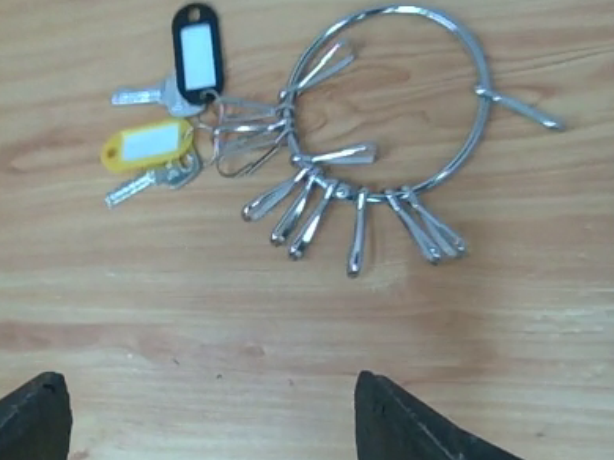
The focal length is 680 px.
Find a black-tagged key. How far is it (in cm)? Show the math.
Position in the image: (197, 44)
Edges: (194, 3), (202, 104)
Apparent size = √((202 − 194)² + (104 − 3)²) = 101 px
Physical size ≈ 4.9 cm
Depth = focal length × physical size / apparent size = 680 × 4.9 / 101 = 33.0 cm
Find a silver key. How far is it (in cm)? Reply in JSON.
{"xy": [161, 95], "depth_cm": 32.0}
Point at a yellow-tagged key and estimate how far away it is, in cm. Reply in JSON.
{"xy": [142, 147], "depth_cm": 32.1}
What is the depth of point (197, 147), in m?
0.315
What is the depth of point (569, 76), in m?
0.256
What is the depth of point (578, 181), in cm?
25.5
